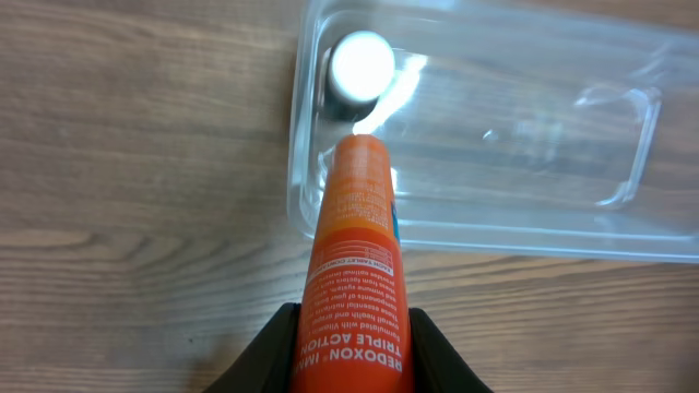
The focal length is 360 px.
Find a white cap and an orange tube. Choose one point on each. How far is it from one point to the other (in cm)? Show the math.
White cap: pixel (363, 60), depth: about 16.3 cm
Orange tube: pixel (353, 355), depth: about 6.5 cm
Offset in the image plane: about 9.2 cm
Depth offset = 16.3 - 6.5 = 9.8 cm
Distance = sqrt(offset in the image plane^2 + depth offset^2) = sqrt(9.2^2 + 9.8^2) = 13.4 cm
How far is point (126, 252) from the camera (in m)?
0.28
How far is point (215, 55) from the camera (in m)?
0.26
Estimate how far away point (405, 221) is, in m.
0.30
